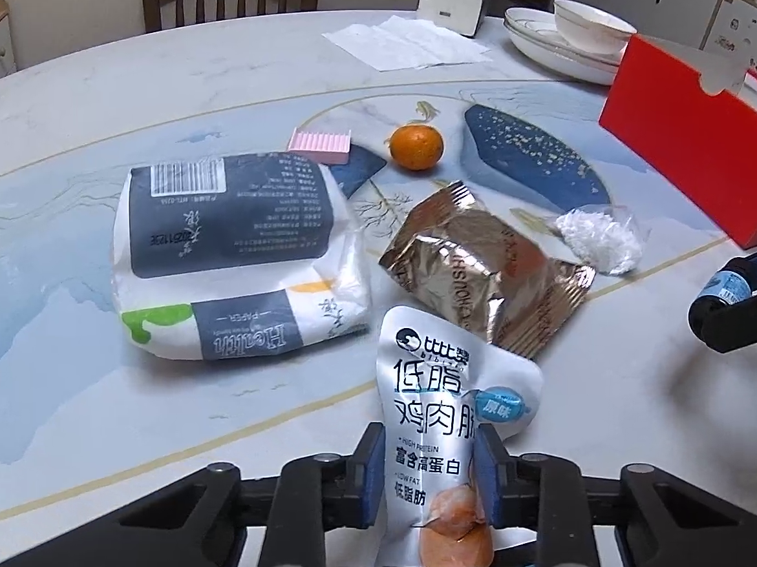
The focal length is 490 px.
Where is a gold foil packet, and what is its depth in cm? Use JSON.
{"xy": [487, 270], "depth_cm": 21.6}
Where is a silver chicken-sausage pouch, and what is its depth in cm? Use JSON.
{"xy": [441, 405], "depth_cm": 15.2}
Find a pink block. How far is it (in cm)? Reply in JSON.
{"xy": [319, 144], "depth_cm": 33.1}
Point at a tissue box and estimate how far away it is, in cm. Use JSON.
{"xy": [450, 1], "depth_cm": 55.5}
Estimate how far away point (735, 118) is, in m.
0.323
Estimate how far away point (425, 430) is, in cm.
14.7
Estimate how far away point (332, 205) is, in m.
0.219
